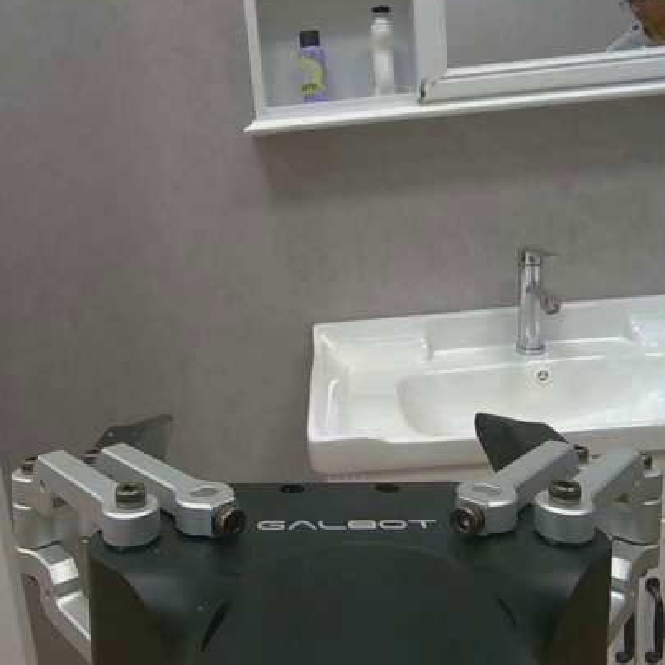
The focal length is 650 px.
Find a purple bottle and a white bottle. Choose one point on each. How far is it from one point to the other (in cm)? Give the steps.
Purple bottle: at (312, 55), depth ~ 14.1 cm
White bottle: at (382, 33), depth ~ 14.0 cm
Gap across the image ~ 1.5 cm
Depth gap = 14.1 - 14.0 = 0.1 cm
Total distance = sqrt(gap across the image**2 + depth gap**2) = sqrt(1.5**2 + 0.1**2) = 1.5 cm
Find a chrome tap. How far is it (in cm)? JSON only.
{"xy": [537, 301], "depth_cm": 14.2}
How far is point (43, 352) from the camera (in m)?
0.151
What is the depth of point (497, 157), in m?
0.145
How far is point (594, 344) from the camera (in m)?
0.146
